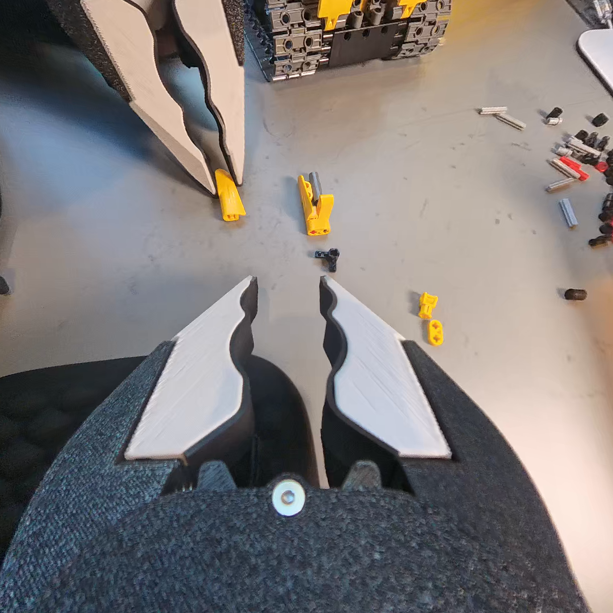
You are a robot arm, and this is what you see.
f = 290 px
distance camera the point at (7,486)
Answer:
About 11.5 centimetres.
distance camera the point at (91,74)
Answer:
About 22.6 centimetres.
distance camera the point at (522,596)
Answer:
About 4.2 centimetres.
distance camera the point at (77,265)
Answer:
About 17.2 centimetres.
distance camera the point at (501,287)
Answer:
About 20.3 centimetres.
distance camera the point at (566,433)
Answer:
About 17.3 centimetres.
